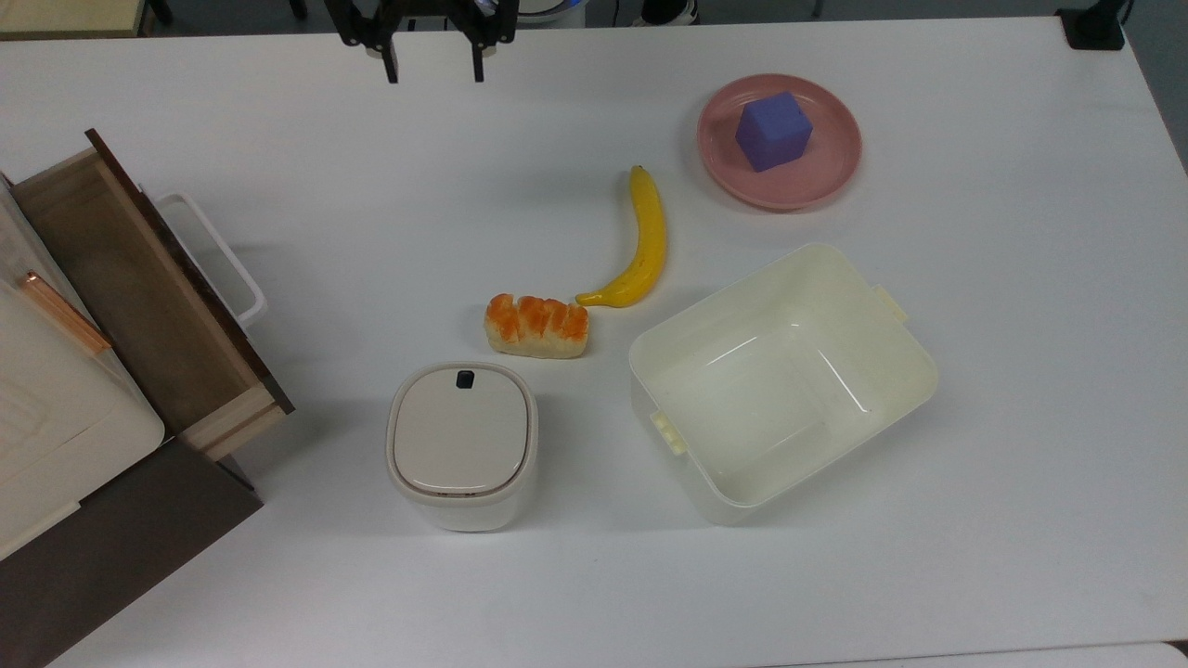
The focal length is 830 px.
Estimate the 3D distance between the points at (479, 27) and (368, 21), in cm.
8.5
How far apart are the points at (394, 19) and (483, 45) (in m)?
0.070
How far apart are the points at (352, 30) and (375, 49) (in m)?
0.024
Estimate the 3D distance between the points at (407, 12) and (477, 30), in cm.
5.2
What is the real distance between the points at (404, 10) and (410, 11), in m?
0.012
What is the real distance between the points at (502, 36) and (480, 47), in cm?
2.1
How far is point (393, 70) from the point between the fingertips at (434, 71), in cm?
3.4
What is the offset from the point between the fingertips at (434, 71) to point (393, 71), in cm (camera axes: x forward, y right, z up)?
-1.6, -3.0, -0.5
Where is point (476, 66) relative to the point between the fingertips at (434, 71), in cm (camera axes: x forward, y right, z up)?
-1.8, 3.6, -0.1
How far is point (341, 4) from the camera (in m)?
0.588
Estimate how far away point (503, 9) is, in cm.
60.5
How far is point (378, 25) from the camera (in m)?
0.602
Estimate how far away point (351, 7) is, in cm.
60.4
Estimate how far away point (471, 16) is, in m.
0.612
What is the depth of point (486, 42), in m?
0.632
